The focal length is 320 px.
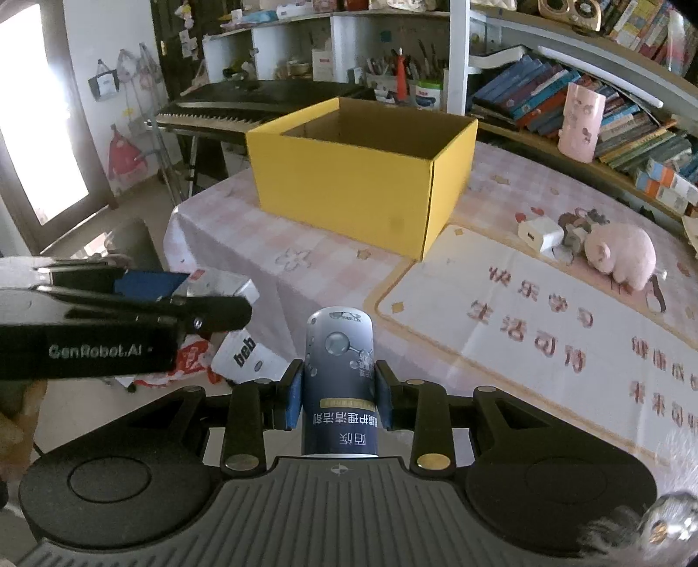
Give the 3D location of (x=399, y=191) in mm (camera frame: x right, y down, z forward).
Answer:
(60, -96, 304)

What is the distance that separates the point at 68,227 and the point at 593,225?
9.937 feet

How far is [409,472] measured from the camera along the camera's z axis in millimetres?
55

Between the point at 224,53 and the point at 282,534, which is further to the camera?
the point at 224,53

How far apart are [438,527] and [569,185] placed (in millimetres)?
690

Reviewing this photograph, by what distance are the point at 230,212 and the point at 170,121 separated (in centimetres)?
85.7

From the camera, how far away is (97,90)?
151.7 centimetres

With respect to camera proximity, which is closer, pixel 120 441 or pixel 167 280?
pixel 120 441

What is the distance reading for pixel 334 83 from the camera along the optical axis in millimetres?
834

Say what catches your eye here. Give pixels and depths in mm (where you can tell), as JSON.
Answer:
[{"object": "white charger", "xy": [541, 233], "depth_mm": 343}, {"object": "table", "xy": [502, 305], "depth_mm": 300}, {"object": "keyboard piano", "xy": [244, 104], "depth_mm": 858}, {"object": "pink cup", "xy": [583, 122], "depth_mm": 451}, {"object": "dark blue bottle", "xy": [339, 379], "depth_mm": 115}, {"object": "pink plush pig", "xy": [620, 257]}]

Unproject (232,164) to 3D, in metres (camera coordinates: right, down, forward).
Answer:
(-0.533, -0.635, 1.504)

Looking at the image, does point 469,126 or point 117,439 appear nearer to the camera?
point 117,439

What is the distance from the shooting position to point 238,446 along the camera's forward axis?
6.2 cm

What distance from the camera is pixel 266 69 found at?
104.4 centimetres

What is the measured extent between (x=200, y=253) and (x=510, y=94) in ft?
2.473

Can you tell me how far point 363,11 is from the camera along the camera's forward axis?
64.7 centimetres

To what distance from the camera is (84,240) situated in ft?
6.090

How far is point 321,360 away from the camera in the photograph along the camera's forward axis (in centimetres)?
12.1
